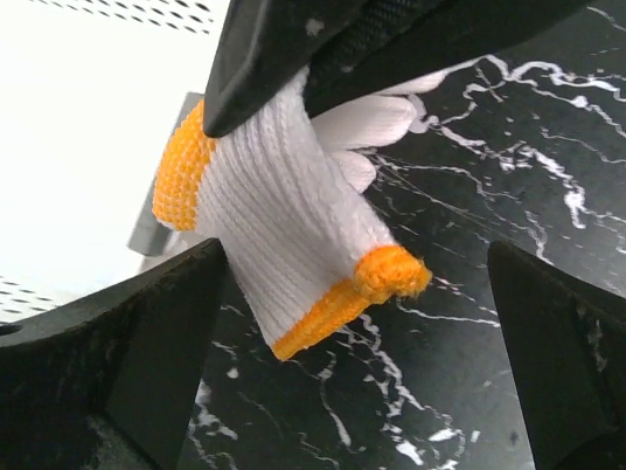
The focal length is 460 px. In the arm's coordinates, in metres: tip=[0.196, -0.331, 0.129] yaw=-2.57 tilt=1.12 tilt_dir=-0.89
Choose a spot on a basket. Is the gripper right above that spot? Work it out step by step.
Basket: pixel (106, 37)
Going straight down, the gripper lands at: (356, 250)
Error right in the image ≈ -0.219 m
Error up in the image ≈ 0.174 m
Image right, in the arm's axes = (cos(yaw), sin(yaw)) = (cos(-2.57), sin(-2.57)) = (-0.841, -0.541)
Image up, in the arm's axes = (-sin(yaw), cos(yaw)) = (0.541, -0.841)
Move = error right × image right + error up × image up = -0.219 × (-0.841, -0.541) + 0.174 × (0.541, -0.841) = (0.278, -0.028) m
Target = tip + move = (0.196, -0.331) + (0.278, -0.028) = (0.474, -0.359) m
Distance to move = √(0.278² + (-0.028)²) = 0.279 m
Lined up (within 0.02 m)? 0.279 ≥ 0.02, so no
